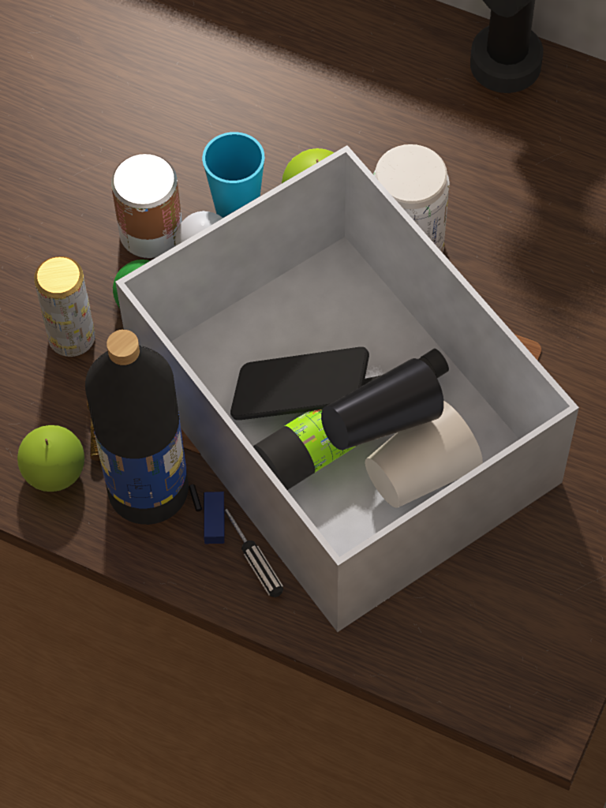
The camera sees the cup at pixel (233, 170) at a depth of 2.36m.
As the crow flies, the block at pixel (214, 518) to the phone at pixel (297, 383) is 0.18m.
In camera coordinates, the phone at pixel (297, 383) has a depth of 2.22m.
